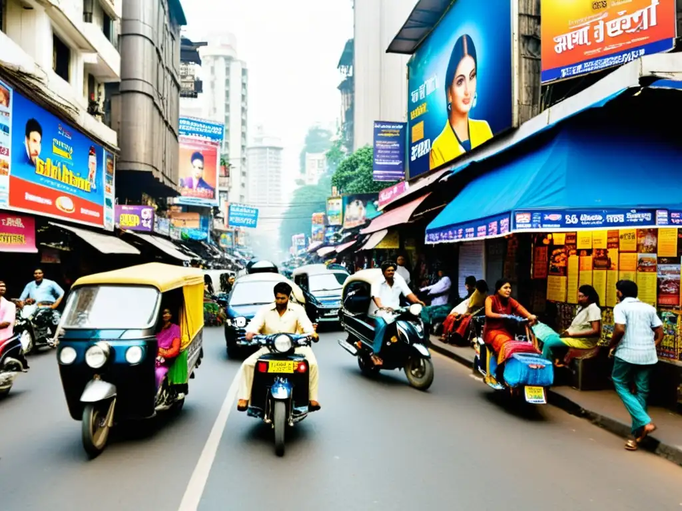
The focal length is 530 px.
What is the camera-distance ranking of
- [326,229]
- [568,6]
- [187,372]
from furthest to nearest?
[326,229] > [568,6] > [187,372]

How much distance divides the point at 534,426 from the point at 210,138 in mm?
37670

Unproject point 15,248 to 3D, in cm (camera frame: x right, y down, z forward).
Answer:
(-848, -18, 1381)

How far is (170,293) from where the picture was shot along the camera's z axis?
22.4ft

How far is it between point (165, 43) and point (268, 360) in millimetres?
30427

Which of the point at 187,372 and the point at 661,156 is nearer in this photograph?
the point at 187,372

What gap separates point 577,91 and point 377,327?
673 centimetres

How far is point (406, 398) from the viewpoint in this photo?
7.39 metres

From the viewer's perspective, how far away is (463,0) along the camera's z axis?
14.9 meters

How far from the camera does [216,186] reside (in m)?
41.6

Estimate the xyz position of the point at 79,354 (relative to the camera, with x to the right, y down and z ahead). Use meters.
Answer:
(-2.47, 0.94, 5.01)

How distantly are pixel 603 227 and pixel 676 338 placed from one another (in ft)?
5.62

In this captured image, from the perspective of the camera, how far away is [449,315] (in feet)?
42.2

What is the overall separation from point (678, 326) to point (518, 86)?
6898 millimetres

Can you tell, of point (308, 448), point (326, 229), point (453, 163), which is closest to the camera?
point (308, 448)

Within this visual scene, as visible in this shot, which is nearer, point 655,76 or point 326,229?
point 655,76

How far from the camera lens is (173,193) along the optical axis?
34906 millimetres

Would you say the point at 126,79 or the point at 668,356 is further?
the point at 126,79

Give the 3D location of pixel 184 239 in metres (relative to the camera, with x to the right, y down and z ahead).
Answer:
(-12.01, -1.20, 40.59)

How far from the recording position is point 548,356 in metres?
8.05

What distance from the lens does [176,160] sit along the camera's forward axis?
35.0 metres

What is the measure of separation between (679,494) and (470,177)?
965cm

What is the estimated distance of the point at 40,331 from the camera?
11.7 meters
